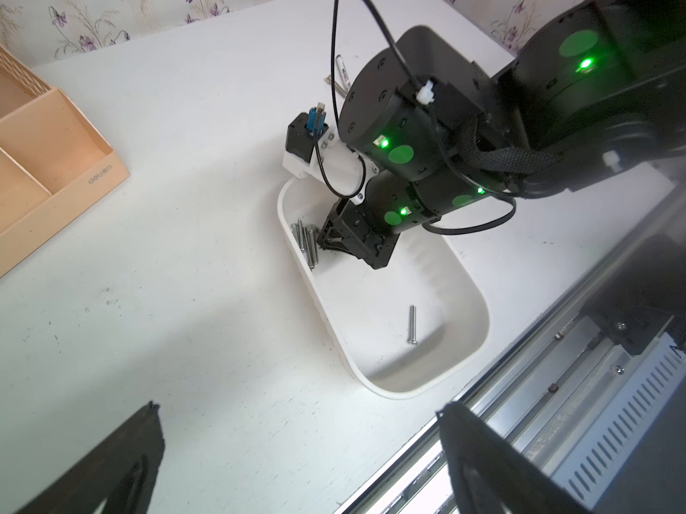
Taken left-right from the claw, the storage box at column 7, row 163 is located 32 cm to the left.
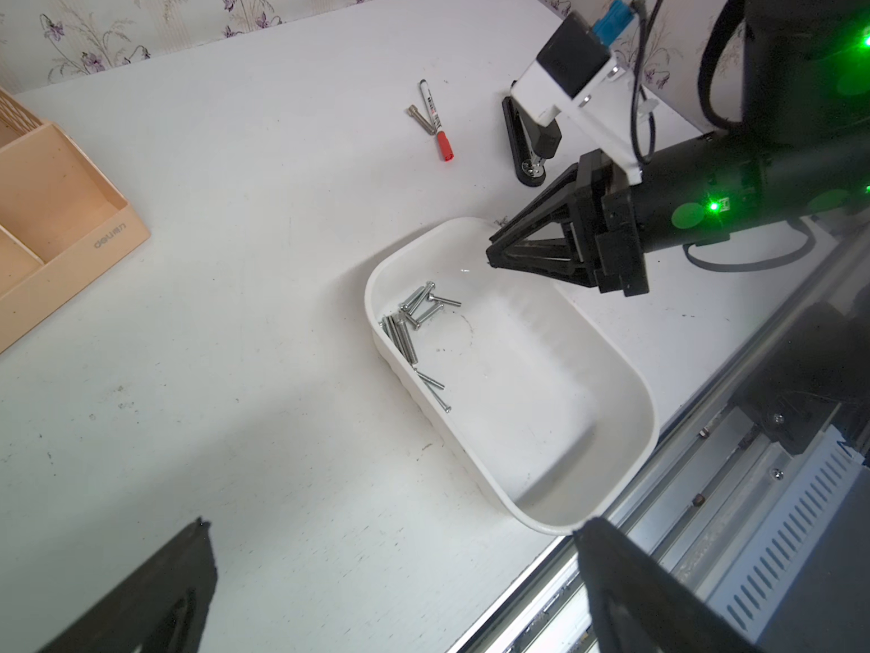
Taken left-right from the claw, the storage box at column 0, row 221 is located 34 cm to the left.
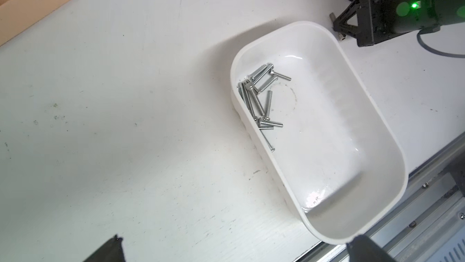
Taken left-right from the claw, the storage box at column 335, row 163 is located 14 cm to the right.
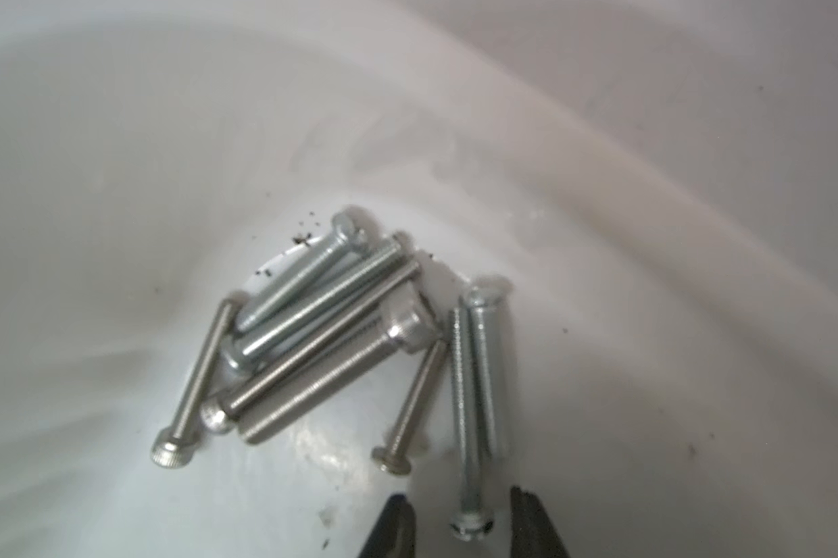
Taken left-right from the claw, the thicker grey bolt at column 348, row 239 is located 2 cm to the left.
